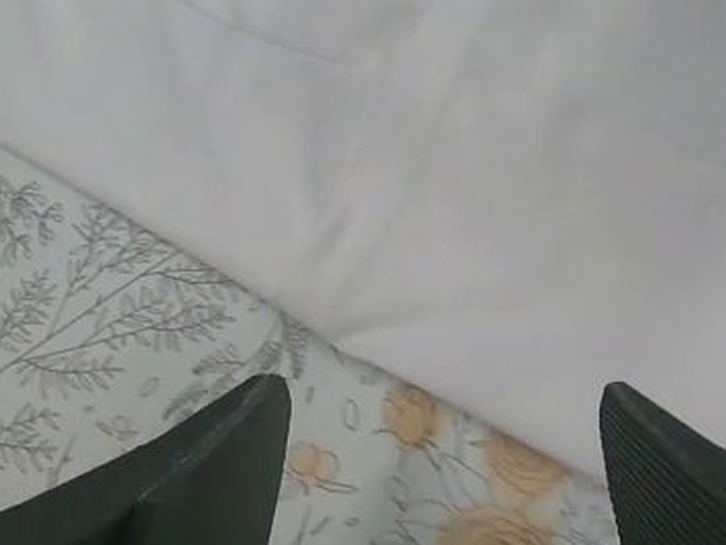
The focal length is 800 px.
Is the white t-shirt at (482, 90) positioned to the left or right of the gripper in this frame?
Right
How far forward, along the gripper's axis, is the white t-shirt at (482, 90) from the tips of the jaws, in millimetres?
146 millimetres
